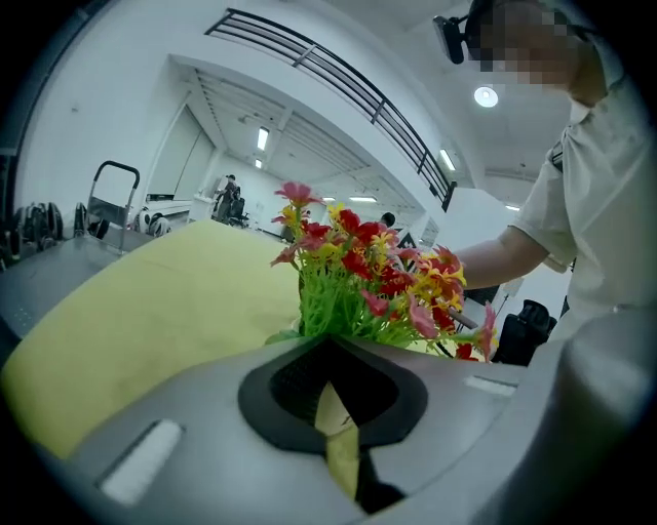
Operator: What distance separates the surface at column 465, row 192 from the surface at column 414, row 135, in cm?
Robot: Roughly 222.0 cm in a straight line.
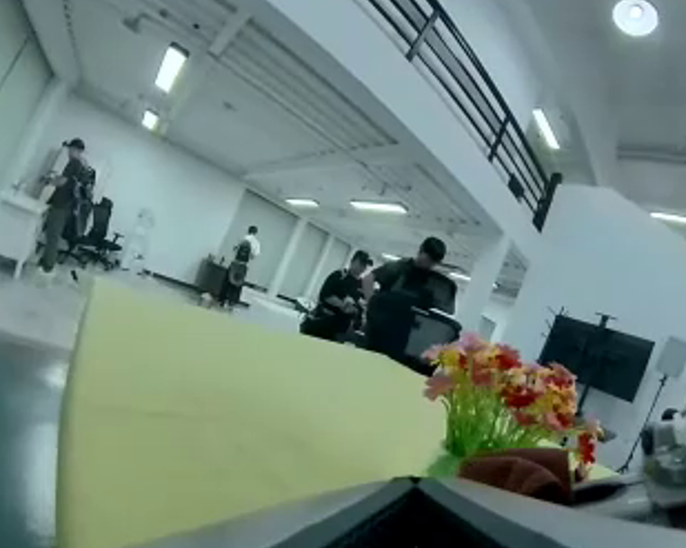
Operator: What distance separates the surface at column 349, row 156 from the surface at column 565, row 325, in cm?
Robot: Roughly 335.1 cm in a straight line.
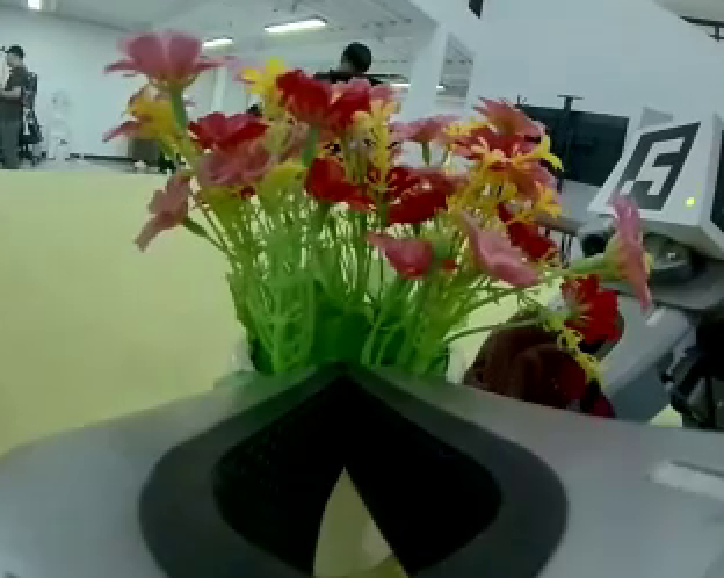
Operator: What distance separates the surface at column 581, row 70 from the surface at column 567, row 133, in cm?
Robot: Roughly 81.7 cm in a straight line.
